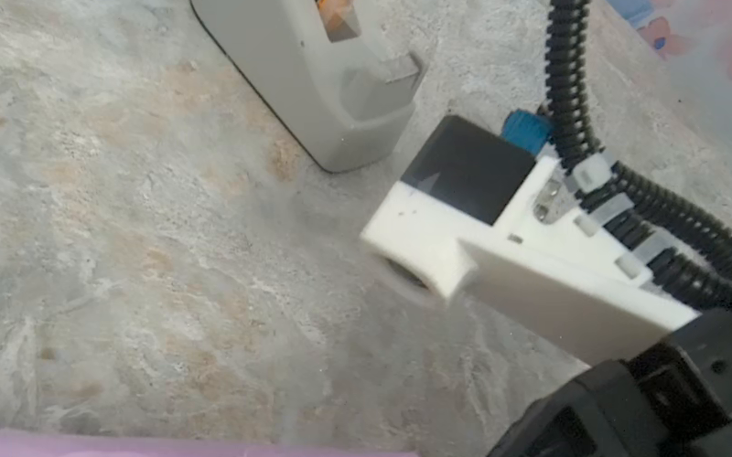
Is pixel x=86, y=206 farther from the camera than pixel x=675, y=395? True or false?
true
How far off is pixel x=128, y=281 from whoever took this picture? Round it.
21 centimeters
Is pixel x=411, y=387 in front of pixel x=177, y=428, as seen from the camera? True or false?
false
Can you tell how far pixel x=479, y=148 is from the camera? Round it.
20 centimeters
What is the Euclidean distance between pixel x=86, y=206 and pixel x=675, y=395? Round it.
19 centimeters
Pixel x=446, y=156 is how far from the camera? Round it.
20 centimeters
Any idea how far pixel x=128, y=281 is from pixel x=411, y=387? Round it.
12 centimeters
